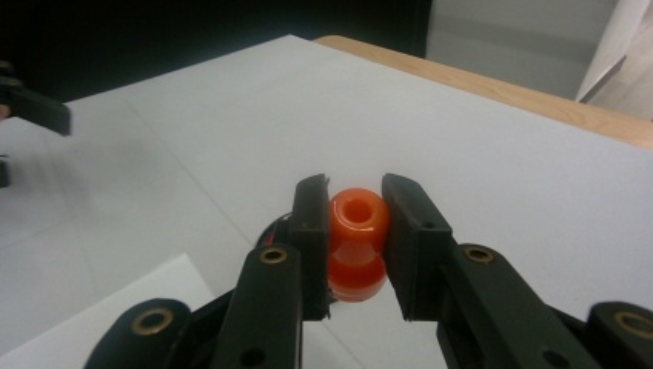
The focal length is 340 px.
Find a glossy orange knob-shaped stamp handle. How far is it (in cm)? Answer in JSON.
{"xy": [359, 214], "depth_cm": 9.7}
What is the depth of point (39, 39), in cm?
42.1
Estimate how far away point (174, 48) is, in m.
0.547
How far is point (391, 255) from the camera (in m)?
0.089
